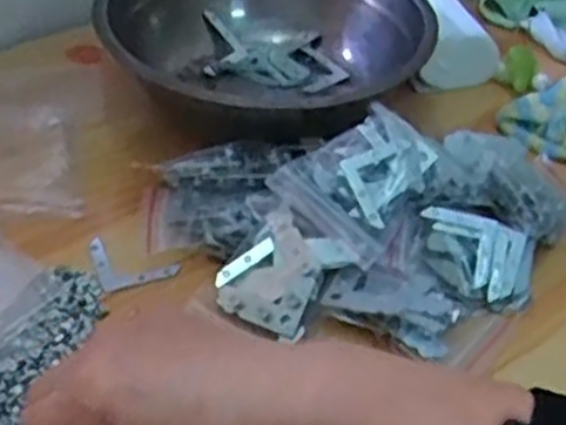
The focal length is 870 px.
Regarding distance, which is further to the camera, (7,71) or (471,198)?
(7,71)

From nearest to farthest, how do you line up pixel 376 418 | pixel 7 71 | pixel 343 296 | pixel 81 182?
pixel 376 418 → pixel 343 296 → pixel 81 182 → pixel 7 71

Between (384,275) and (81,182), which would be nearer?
(384,275)

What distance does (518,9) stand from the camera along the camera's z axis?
70.0 cm

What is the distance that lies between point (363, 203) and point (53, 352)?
17.2cm

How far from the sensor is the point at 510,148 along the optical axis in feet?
1.77

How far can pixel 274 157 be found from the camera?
1.673 ft

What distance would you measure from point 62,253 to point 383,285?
17.6 cm

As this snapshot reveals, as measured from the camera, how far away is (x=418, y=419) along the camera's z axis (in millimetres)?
309

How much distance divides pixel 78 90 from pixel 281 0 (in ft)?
0.53

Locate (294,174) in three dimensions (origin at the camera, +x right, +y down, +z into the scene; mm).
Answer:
(6, -20, 463)

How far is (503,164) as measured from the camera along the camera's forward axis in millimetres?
499

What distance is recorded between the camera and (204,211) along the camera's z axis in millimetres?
493

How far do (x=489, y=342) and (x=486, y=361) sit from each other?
0.01 m

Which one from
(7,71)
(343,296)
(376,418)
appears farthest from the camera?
(7,71)

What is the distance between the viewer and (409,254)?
46.4 centimetres

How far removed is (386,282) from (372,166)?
65 millimetres

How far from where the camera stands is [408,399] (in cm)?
31.2

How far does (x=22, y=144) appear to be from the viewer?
55.0 centimetres

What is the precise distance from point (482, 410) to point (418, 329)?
12.3 cm

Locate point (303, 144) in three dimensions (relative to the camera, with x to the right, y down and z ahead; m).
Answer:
(0.013, -0.039, 0.511)

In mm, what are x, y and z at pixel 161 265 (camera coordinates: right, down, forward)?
(-66, 30, 483)
